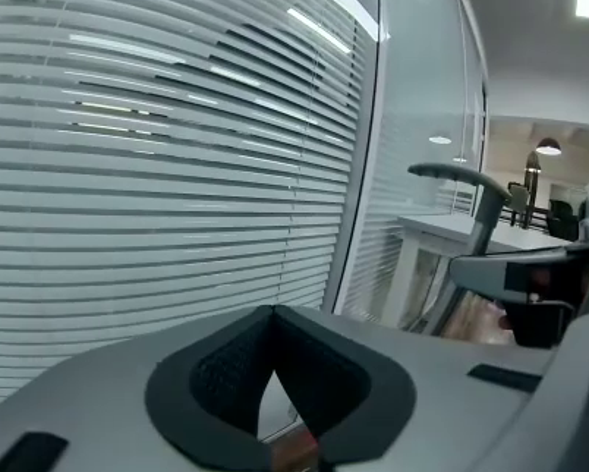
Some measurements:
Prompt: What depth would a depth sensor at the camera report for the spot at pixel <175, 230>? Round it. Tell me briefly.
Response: Roughly 24cm from the viewpoint.

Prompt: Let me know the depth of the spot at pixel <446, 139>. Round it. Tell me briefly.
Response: Somewhere near 79cm.

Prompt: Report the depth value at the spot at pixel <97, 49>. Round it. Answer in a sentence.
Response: It's about 12cm away.

